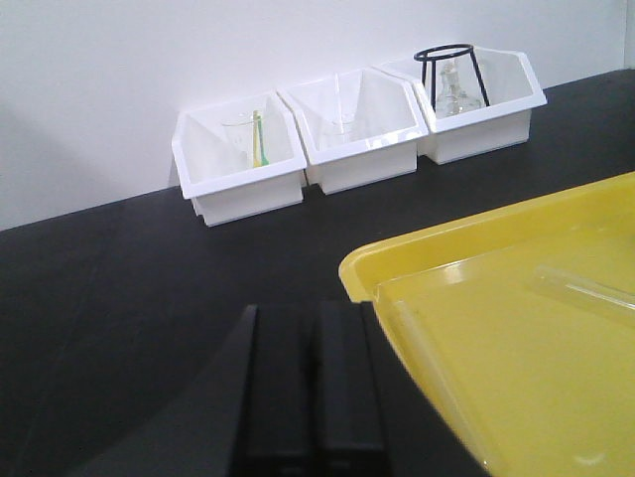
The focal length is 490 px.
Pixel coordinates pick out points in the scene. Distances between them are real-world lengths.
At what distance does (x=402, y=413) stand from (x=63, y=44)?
769 mm

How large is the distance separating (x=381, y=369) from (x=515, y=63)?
2.158 ft

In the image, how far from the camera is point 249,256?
1.748 feet

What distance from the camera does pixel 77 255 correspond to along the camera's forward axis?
629 millimetres

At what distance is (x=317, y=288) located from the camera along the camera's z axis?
44.9 centimetres

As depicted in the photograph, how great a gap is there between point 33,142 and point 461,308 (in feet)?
2.183

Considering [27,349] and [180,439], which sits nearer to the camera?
[180,439]

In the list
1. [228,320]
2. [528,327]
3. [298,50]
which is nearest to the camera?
[528,327]

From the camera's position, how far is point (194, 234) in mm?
613

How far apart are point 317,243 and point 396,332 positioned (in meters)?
0.172

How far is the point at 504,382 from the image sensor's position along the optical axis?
313mm

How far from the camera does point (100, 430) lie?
0.345 m

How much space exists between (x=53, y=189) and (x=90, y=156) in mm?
80

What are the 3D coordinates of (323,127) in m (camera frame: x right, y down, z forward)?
(0.025, -0.148, 0.802)

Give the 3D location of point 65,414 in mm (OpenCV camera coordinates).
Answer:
(-180, 146, 366)

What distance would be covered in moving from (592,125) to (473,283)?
40.1 centimetres

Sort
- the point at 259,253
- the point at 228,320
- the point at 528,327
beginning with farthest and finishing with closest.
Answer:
the point at 259,253 > the point at 228,320 > the point at 528,327

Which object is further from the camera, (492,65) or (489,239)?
(492,65)

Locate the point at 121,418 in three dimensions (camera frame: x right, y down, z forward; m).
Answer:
(-0.134, 0.144, 0.352)

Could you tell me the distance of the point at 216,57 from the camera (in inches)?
29.24

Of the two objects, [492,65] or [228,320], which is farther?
[492,65]

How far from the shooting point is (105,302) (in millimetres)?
507

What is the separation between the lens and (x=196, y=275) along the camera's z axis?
51.7 centimetres
